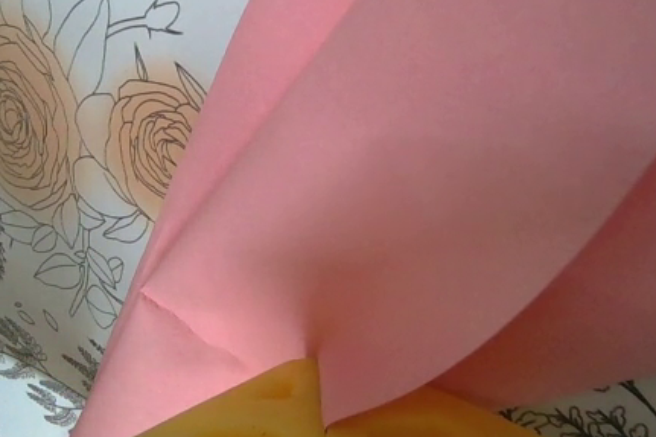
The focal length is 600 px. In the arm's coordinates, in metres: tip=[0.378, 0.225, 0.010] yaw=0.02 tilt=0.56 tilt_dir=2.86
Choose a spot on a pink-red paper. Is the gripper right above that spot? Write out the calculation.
Pink-red paper: at (484, 31)
Spot straight below the gripper: (328, 384)
Error right in the image ~ 0.023 m
Error up in the image ~ 0.056 m
Image right, in the arm's axes = (cos(yaw), sin(yaw)) = (cos(0.02), sin(0.02)) = (1.000, 0.020)
Image up, in the arm's axes = (-sin(yaw), cos(yaw)) = (-0.020, 1.000)
Move = error right * image right + error up * image up = 0.023 * (1.000, 0.020) + 0.056 * (-0.020, 1.000) = (0.022, 0.056) m
New position = tip + move = (0.378, 0.225) + (0.022, 0.056) = (0.400, 0.281) m
Length of the move = sqrt(0.022**2 + 0.056**2) = 0.060 m
Lined up (within 0.02 m)? 0.060 >= 0.02, so no
